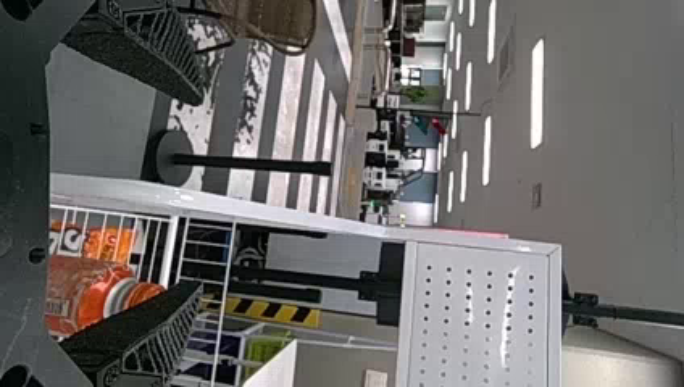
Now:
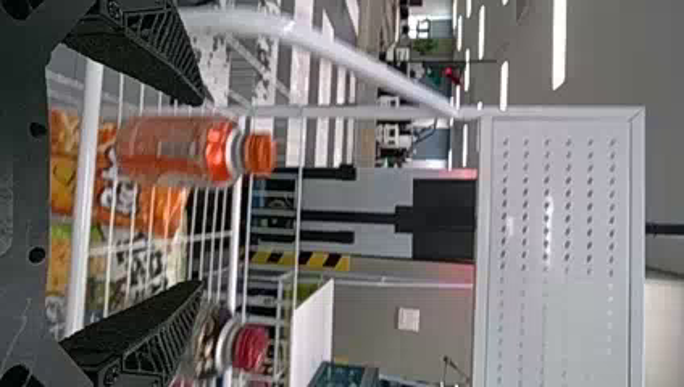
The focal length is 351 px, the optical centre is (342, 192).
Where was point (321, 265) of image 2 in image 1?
[289, 319]
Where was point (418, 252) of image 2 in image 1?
[382, 318]
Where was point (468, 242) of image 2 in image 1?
hidden
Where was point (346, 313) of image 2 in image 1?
[311, 372]
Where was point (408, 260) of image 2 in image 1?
[375, 322]
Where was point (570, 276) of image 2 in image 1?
out of view
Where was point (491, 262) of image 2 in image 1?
out of view
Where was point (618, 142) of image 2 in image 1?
[537, 277]
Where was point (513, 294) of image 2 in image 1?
out of view
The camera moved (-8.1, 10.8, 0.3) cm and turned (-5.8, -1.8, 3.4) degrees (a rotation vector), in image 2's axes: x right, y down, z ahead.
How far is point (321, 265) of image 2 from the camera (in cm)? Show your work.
Match in image 1: (289, 319)
Lens distortion: small
With the camera's turn undone = (289, 319) rotated by (5.8, 1.8, -3.4) degrees = (308, 282)
Parallax in y = 282 - 265 = 17 px
Pixels from centre = 282 - 192 = 90 px
Depth = (focal length * move down - pixels from centre * move ahead) / parallax = (351 * 10.8 - 90 * 0.3) / 17 = (3790.8 - 27) / 17 = 3763.8 / 17 = 221.4 cm
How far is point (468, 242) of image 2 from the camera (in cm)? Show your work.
Match in image 1: hidden, so can't triangulate
Depth by eye ≈ 137.7 cm
